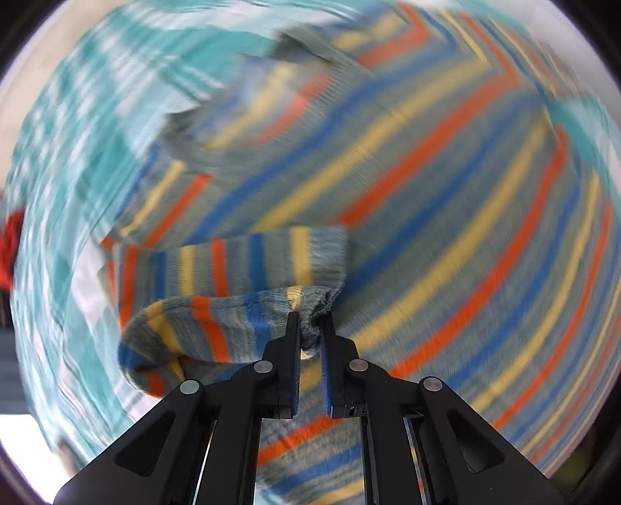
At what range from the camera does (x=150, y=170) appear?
168 mm

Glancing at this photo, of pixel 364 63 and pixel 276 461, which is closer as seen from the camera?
pixel 276 461

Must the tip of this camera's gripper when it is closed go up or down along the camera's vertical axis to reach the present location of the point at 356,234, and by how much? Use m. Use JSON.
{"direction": "up", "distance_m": 0.048}

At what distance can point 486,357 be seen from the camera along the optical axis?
102mm

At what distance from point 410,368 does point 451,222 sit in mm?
86

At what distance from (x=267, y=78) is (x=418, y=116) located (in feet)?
0.413

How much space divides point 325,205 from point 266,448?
155mm

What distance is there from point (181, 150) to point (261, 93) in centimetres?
8.0

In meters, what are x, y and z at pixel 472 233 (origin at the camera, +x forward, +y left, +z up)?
(0.115, -0.095, 0.014)

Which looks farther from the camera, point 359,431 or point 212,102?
point 212,102

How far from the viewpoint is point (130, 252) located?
0.468 ft

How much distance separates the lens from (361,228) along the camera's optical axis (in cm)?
12.8

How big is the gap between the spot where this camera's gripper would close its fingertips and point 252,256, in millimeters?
47

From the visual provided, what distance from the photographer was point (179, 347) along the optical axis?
0.417 ft

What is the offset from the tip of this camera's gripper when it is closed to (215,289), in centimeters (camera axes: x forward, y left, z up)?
(0.1, 5.3, 1.7)

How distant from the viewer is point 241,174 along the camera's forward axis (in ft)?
0.489

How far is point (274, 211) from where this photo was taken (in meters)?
0.139

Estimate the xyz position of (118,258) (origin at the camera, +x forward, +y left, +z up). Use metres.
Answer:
(0.139, 0.142, 0.000)

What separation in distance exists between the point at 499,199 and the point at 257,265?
15.7 centimetres

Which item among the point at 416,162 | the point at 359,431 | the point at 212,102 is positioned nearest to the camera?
the point at 359,431

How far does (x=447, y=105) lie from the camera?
0.130 m

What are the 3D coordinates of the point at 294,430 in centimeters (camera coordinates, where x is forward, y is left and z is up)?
(11.4, 0.8, -10.1)

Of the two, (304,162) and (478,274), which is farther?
(304,162)

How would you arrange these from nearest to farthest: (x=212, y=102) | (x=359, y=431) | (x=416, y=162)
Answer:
(x=359, y=431), (x=416, y=162), (x=212, y=102)

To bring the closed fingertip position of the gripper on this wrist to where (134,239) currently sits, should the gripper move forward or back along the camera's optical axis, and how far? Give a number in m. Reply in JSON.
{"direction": "forward", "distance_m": 0.031}

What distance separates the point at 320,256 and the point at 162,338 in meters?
0.110

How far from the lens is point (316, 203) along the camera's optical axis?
0.443 ft
